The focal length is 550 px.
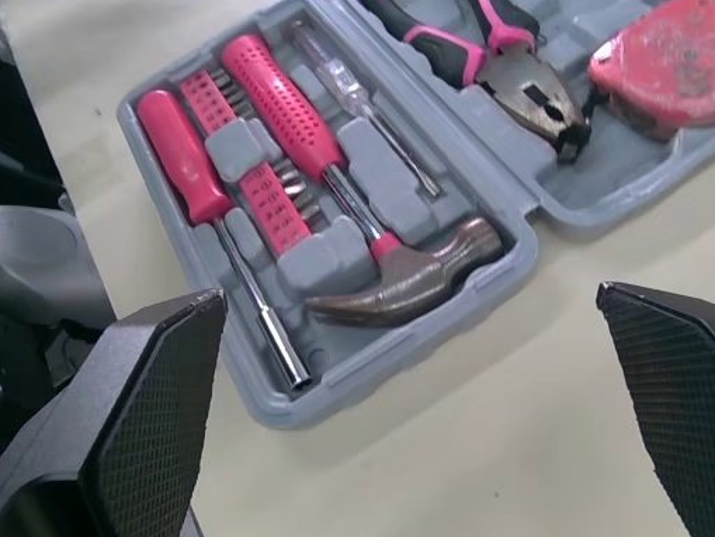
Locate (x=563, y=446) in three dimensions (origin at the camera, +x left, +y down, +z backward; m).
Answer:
(-0.069, 0.059, -0.186)

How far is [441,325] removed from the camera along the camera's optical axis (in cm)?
19.2

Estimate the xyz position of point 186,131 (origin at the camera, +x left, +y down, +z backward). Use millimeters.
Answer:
(83, -66, -266)

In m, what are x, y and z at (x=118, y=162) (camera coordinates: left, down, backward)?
(0.129, -0.057, -0.297)

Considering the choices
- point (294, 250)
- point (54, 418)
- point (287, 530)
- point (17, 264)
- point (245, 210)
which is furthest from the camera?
point (17, 264)

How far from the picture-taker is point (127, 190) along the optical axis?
0.29 metres

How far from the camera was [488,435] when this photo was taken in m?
0.19

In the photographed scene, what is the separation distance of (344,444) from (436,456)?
0.109 feet

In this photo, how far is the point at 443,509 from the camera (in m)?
0.19

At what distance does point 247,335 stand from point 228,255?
0.124ft

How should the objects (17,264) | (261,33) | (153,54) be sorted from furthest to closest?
(17,264) > (153,54) > (261,33)

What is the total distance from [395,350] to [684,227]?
118 mm

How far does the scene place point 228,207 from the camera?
245mm

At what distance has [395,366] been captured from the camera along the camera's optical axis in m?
0.19

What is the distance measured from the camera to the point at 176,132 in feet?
0.87

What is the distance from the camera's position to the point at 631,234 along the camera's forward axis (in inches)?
8.21

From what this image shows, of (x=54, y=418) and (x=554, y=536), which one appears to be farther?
(x=554, y=536)

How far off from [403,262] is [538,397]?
67mm

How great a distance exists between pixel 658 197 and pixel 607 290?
0.14 meters

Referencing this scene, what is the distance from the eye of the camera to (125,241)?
0.27 metres

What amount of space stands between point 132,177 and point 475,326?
0.636 ft

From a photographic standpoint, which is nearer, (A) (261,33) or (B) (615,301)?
(B) (615,301)

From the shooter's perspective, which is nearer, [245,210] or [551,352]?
[551,352]
